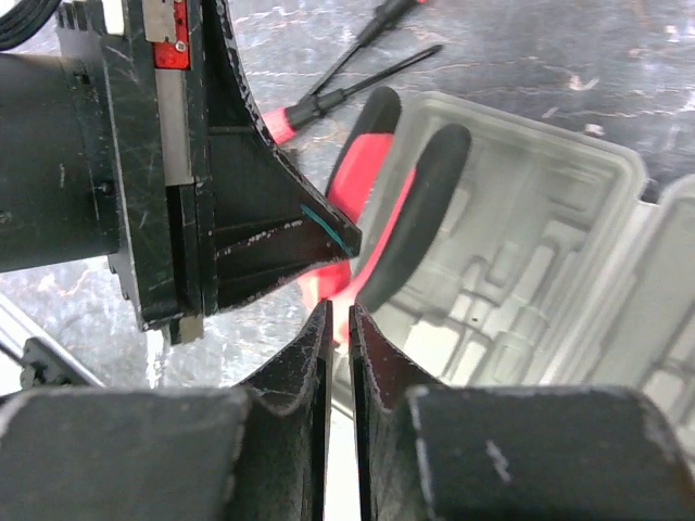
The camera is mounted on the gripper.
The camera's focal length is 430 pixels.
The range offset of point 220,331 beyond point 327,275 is 0.155 meters.
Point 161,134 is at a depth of 0.106 meters.
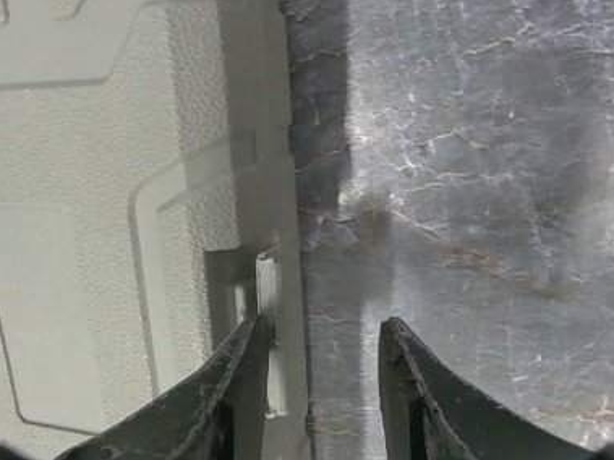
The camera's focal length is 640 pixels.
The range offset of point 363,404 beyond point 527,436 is 0.119 meters.
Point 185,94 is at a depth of 0.141 meters.
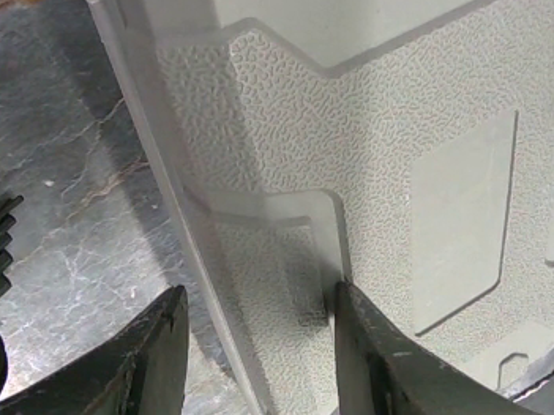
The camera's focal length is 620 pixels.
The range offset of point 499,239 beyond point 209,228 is 0.045 meters.
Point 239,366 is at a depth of 0.158 meters.
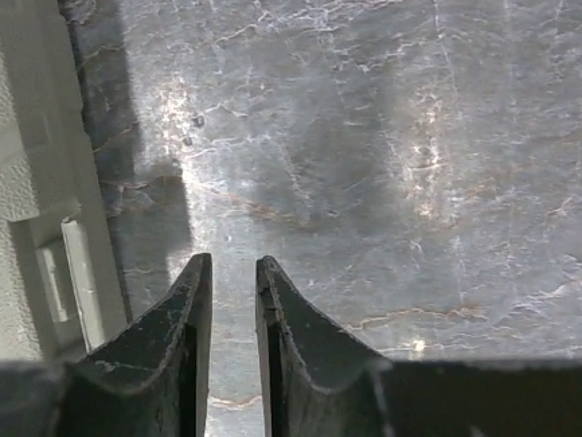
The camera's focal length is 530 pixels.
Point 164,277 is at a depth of 0.187 meters.
